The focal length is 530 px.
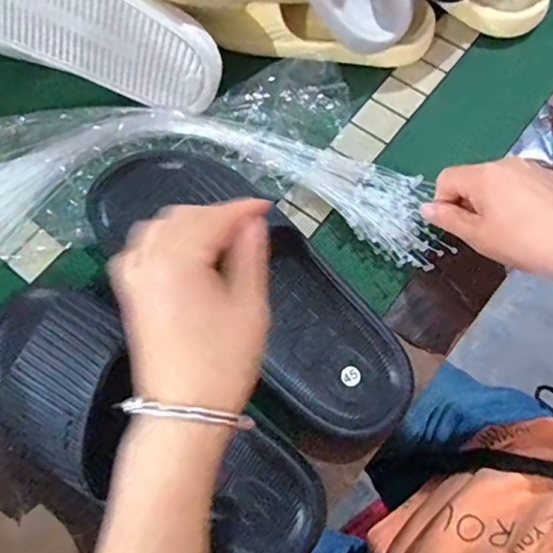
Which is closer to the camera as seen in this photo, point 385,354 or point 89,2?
point 385,354

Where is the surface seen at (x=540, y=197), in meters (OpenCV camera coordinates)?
(0.163, -0.049, 0.318)

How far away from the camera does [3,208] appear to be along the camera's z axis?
0.437 metres

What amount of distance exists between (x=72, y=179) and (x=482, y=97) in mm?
357

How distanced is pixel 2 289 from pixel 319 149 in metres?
0.278

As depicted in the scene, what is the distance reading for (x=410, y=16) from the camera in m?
0.434

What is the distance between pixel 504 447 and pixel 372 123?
11.32 inches

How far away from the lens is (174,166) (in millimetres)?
418

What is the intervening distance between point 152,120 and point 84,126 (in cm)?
5.7

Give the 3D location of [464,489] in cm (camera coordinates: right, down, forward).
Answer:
(14.2, 16.1, 39.7)

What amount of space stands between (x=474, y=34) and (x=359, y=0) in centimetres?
12.1

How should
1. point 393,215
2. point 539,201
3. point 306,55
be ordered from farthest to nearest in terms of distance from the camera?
point 306,55 > point 393,215 > point 539,201

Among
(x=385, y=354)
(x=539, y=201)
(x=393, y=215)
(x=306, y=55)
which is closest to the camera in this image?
(x=539, y=201)

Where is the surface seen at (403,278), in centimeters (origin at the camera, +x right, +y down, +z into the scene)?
(9.9, 0.2, 40.4)

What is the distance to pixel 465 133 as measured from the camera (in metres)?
0.435

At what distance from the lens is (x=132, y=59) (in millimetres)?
425

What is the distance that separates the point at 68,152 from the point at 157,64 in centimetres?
10.4

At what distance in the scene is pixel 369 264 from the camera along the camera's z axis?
40.7 centimetres

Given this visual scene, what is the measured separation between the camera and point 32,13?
0.423 m

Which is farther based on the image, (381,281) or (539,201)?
(381,281)

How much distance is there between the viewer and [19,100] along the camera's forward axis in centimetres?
47.7

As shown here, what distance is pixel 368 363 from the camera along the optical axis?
36.5 centimetres

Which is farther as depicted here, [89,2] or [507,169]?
[89,2]
